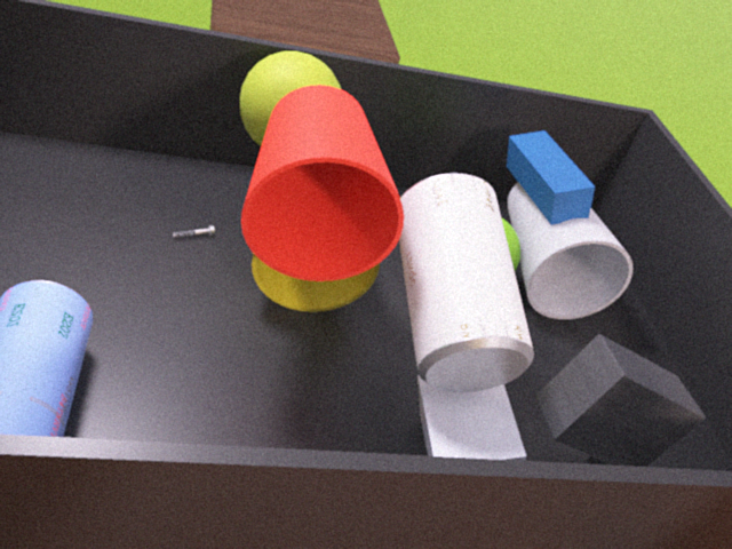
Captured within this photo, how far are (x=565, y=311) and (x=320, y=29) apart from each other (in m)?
1.282

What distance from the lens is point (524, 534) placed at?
341 mm

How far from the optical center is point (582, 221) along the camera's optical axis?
544mm

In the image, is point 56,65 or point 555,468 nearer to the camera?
point 555,468

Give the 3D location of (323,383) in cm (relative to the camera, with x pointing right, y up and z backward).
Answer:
(-2.9, -7.3, -47.3)

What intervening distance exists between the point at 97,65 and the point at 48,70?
39 millimetres

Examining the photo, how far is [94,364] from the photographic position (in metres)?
0.442

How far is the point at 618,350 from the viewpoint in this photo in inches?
16.57

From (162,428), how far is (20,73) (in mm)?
330

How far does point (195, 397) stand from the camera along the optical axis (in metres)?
0.441

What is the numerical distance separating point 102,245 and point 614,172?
47.4cm

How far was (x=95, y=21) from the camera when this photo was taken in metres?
0.544

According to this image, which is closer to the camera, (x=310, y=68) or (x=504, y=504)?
(x=504, y=504)

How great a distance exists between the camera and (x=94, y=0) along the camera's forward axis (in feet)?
8.410

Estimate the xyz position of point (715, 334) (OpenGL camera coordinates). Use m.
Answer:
(0.264, -0.045, -0.535)

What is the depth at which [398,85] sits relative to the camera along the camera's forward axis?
60.6cm

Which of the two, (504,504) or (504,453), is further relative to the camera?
(504,453)
